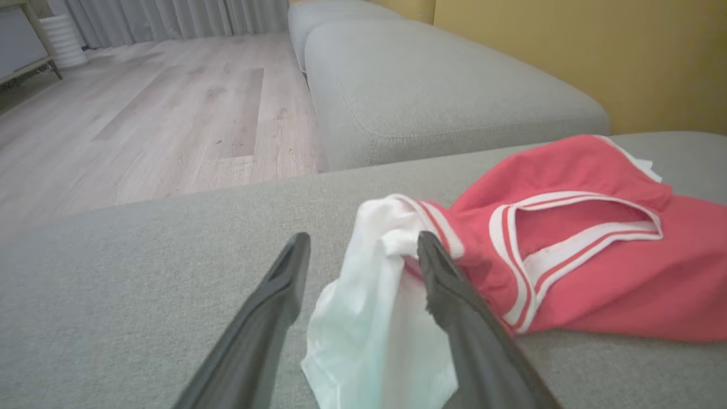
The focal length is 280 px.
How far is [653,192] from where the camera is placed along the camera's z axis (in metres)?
0.217

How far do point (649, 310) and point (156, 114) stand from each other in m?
1.800

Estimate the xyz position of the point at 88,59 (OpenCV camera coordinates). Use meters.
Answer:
(-2.387, -1.261, 2.366)

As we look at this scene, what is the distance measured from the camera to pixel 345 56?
0.799 metres

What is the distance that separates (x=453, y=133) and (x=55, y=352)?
0.532 meters

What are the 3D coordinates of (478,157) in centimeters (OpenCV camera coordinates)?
(14.6, -5.9, 36.1)

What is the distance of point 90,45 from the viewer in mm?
2713

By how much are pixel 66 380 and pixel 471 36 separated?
4.350 feet

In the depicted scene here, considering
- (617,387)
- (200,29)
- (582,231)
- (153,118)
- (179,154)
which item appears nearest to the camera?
(617,387)

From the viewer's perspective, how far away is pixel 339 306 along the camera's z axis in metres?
0.126

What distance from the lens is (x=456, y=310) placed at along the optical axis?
0.243ft

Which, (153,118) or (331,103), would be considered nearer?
(331,103)

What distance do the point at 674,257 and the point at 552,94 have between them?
0.519 metres

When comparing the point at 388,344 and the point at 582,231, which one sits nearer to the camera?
the point at 388,344

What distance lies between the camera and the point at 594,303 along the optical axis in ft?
0.505

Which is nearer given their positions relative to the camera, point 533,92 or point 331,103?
point 533,92

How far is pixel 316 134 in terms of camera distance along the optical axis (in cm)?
121.4

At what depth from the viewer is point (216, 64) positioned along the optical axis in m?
2.097

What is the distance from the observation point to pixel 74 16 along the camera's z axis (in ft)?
8.313

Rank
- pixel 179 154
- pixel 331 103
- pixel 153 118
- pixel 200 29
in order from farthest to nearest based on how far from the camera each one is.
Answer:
pixel 200 29 > pixel 153 118 > pixel 179 154 > pixel 331 103

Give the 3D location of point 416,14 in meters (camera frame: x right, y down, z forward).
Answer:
(0.271, -0.965, 1.460)

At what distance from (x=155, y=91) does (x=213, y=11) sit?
171.0cm

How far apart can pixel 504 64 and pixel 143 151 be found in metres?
1.310
